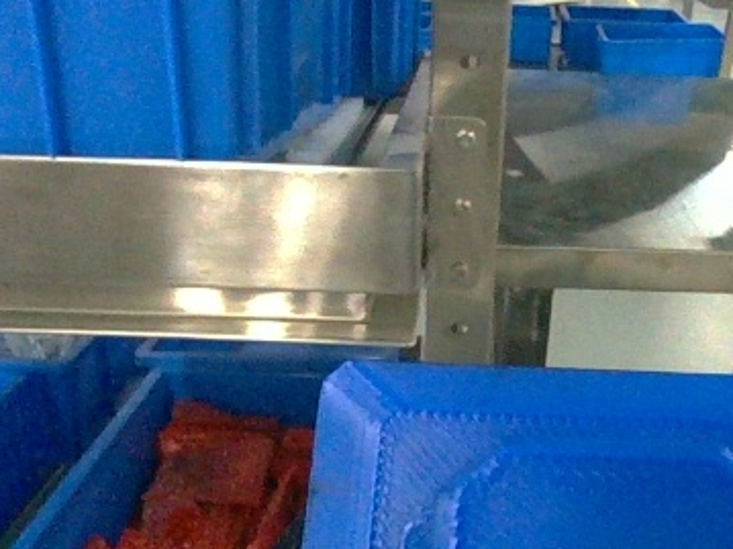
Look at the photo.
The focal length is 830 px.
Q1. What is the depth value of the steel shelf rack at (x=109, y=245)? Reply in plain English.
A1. It's 45.6 cm away.

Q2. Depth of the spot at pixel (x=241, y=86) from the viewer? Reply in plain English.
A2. Around 46.3 cm.

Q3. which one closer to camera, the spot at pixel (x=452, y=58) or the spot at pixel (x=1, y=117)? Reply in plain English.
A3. It looks like the spot at pixel (x=1, y=117) is nearer.

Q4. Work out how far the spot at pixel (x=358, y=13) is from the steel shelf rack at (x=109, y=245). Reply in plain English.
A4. ~48.5 cm

